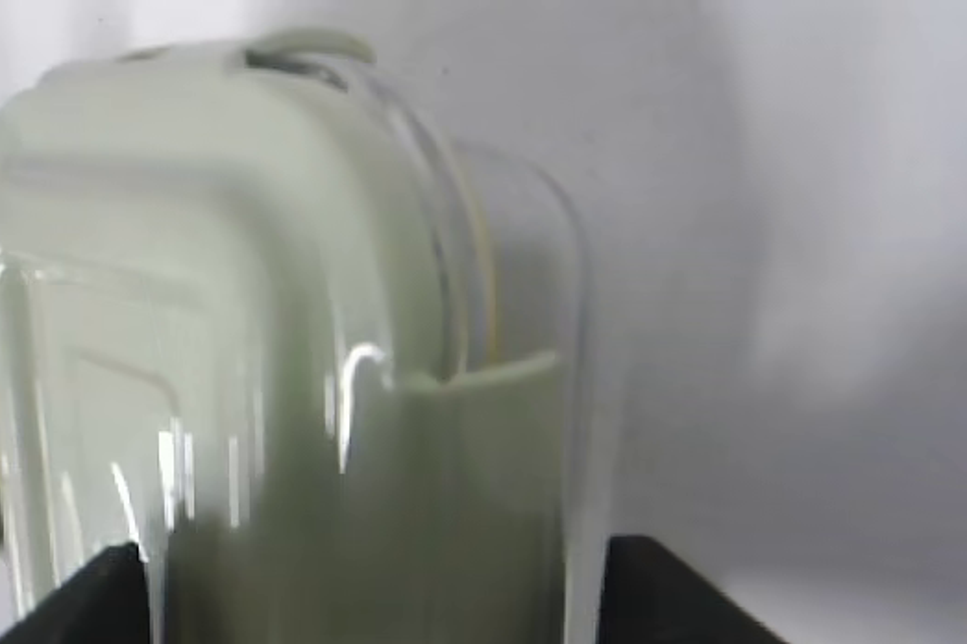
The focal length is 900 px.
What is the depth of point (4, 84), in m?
0.269
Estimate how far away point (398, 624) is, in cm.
9.8
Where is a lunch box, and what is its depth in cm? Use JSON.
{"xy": [285, 480], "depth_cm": 9.8}
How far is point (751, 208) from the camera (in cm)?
11.9
